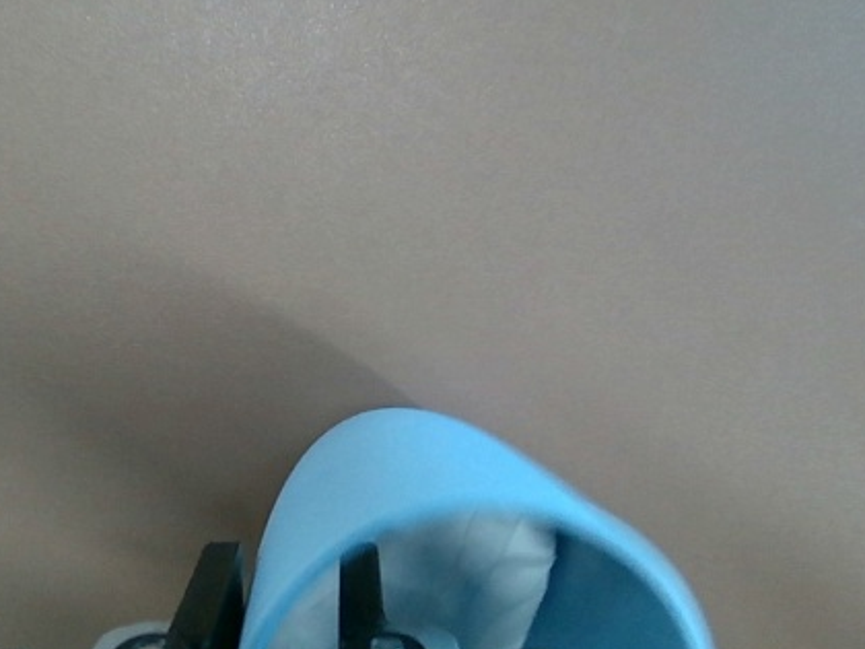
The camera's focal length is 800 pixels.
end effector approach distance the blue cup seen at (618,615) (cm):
2.4
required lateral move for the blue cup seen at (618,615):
right
